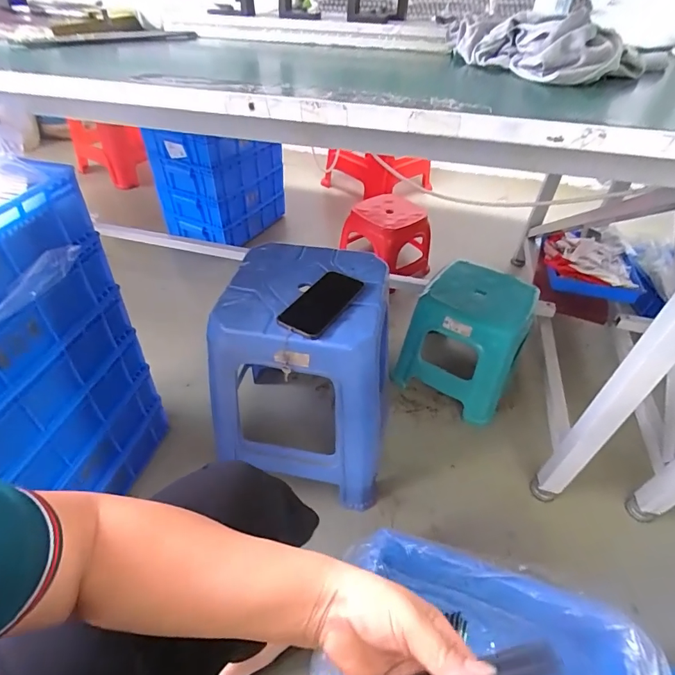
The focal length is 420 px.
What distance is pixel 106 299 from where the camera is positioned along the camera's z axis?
2.366 feet

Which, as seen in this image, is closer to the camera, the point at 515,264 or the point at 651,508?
the point at 651,508

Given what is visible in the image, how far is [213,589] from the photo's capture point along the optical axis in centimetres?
30.4

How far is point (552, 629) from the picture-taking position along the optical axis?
670mm

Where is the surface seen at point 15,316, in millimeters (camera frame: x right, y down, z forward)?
(-434, -26, 545)

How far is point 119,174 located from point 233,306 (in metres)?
1.817

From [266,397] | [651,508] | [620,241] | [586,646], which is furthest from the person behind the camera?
[620,241]

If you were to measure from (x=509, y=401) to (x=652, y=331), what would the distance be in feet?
1.834

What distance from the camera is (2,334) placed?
1.753 feet

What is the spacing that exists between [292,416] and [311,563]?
783mm

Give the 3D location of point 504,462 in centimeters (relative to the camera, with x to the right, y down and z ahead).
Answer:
(37.0, 28.0, 93.2)

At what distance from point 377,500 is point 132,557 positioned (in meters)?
0.652

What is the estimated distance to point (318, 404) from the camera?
109.9 cm

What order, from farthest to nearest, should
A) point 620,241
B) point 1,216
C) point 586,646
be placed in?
1. point 620,241
2. point 586,646
3. point 1,216

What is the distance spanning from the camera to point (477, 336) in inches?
36.43

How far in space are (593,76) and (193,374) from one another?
0.986m

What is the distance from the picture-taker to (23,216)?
0.546 meters

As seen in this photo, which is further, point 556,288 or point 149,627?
point 556,288

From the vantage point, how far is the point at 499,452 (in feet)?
3.129

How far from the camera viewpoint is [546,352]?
1.086 m

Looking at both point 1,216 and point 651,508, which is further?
point 651,508

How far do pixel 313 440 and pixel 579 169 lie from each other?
822 mm

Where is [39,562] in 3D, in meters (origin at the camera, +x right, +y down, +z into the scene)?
(-0.191, 0.144, 0.257)
